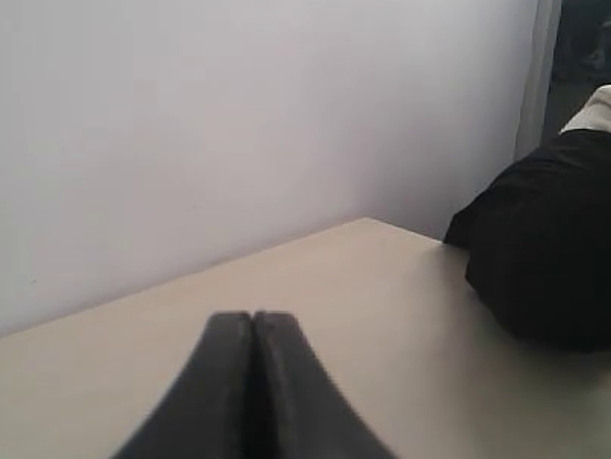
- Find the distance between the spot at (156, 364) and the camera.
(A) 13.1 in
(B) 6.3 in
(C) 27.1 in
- (C) 27.1 in
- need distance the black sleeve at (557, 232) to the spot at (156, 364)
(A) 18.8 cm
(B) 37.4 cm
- (B) 37.4 cm
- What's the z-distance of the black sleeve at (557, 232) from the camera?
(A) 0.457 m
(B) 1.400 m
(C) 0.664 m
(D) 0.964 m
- (C) 0.664 m
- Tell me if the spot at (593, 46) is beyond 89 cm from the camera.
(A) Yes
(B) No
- (A) Yes
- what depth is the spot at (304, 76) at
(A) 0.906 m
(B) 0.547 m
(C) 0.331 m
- (A) 0.906 m
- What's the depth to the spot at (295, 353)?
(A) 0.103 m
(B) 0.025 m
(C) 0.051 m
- (A) 0.103 m
